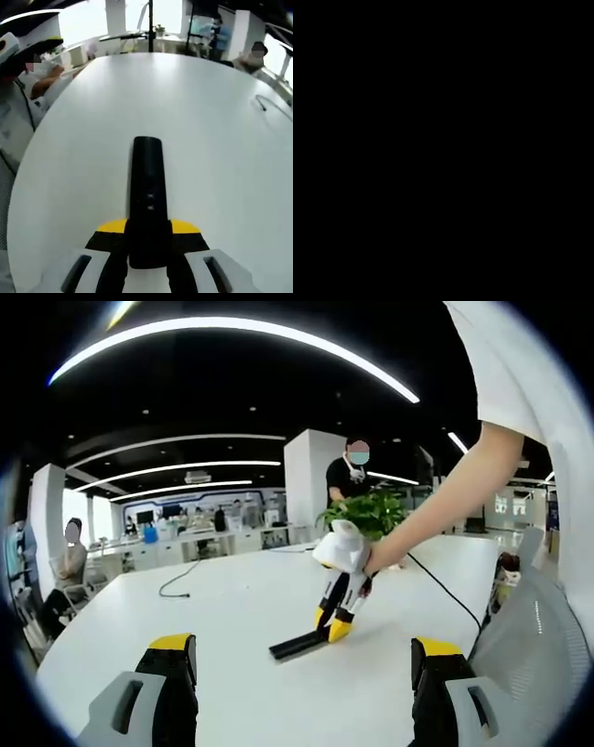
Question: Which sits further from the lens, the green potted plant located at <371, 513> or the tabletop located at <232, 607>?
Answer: The green potted plant

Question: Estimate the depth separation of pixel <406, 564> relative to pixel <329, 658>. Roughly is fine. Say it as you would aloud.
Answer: Forty-three centimetres

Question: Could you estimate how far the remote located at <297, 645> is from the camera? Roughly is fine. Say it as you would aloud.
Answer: Twenty-nine centimetres

